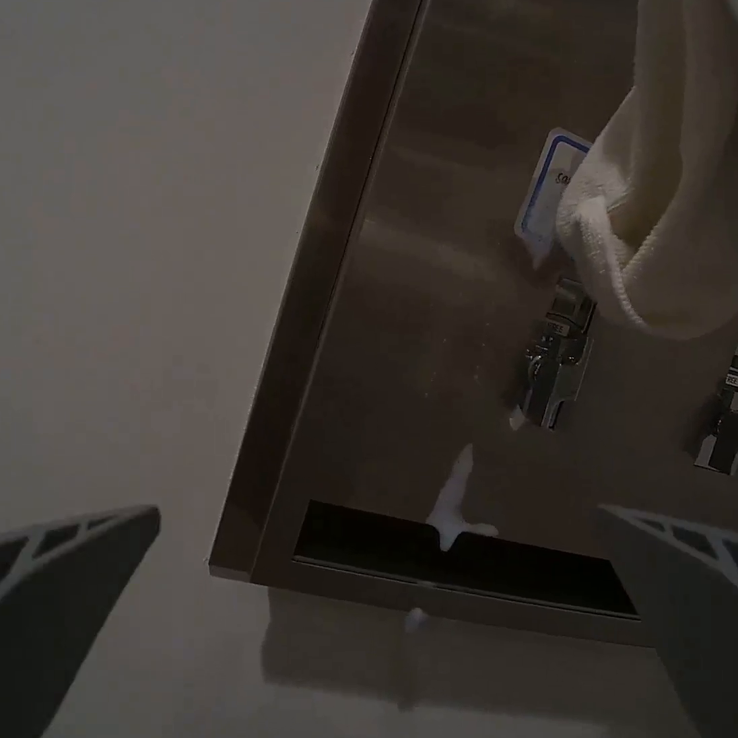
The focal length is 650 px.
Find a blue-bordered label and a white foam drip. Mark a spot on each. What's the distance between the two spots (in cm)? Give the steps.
Blue-bordered label: at (546, 182), depth ≈ 32.7 cm
White foam drip: at (457, 499), depth ≈ 34.8 cm
Offset across the image ≈ 17.1 cm
Depth offset = 34.8 - 32.7 = 2.1 cm
Total distance = √(offset across the image² + depth offset²) = √(17.1² + 2.1²) = 17.2 cm
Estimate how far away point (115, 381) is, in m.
0.391
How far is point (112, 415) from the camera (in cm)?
39.3
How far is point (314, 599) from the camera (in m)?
0.423
